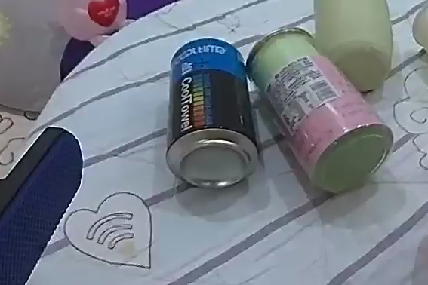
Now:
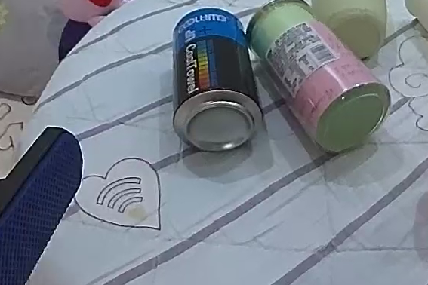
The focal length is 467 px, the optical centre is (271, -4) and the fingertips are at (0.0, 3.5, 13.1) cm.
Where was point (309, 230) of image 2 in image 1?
[303, 273]
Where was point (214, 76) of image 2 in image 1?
[209, 113]
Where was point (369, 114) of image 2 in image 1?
[370, 155]
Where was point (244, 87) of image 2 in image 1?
[240, 124]
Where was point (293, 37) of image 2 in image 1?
[293, 72]
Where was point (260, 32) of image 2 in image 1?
[261, 64]
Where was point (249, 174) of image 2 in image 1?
[244, 213]
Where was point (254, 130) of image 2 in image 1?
[250, 168]
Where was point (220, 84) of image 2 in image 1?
[215, 122]
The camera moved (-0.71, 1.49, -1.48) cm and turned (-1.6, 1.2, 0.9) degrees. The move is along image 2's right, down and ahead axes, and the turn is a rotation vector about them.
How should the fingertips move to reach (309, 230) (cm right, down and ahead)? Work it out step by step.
Match in image 1: (303, 273)
Lens distortion: too large to triangulate
Estimated depth ~ 27.9 cm
Right of the camera ~ 2.5 cm
Down from the camera ~ 15.4 cm
From the fingertips = (right, down, depth) - fingertips = (2.5, 15.4, 27.9) - (0.0, 3.5, 13.1) = (2.5, 11.9, 14.8) cm
Between the fingers? no
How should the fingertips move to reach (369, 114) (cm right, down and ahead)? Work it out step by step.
Match in image 1: (370, 155)
Lens distortion: too large to triangulate
Estimated depth ~ 33.3 cm
Right of the camera ~ 7.3 cm
Down from the camera ~ 8.8 cm
From the fingertips = (right, down, depth) - fingertips = (7.3, 8.8, 33.3) - (0.0, 3.5, 13.1) = (7.3, 5.3, 20.2) cm
Between the fingers? no
